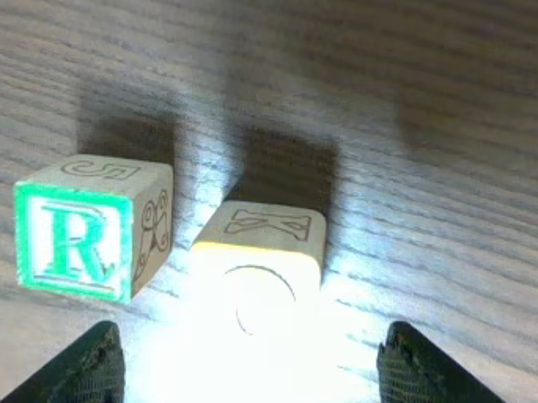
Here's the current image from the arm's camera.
**How far from the camera would you say the block at (93, 203) is?**
4.6in

**How wide do my fingers need to spread to hold the cube at (258, 251)?**
1.1in

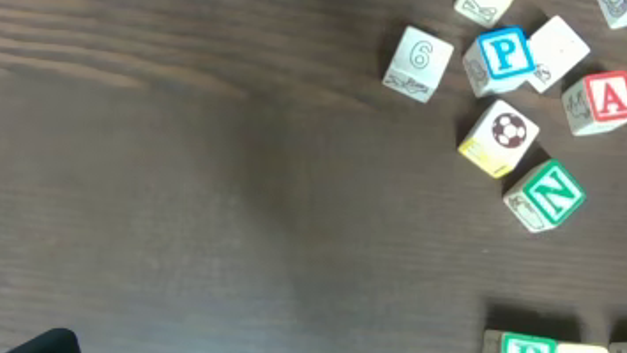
**How far from the camera would you say the red-lettered cube at (603, 106) is?**
13.3in

**How wide do my fingers need to spread to hold the green-lettered stray cube at (543, 198)?**
1.5in

